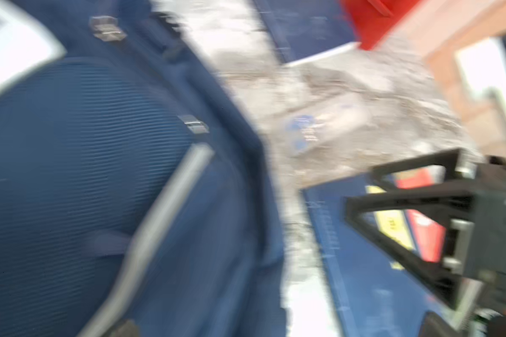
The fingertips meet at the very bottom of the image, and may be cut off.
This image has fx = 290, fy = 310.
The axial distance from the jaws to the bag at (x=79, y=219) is 2.8 inches.
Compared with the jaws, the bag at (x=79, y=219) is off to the left.
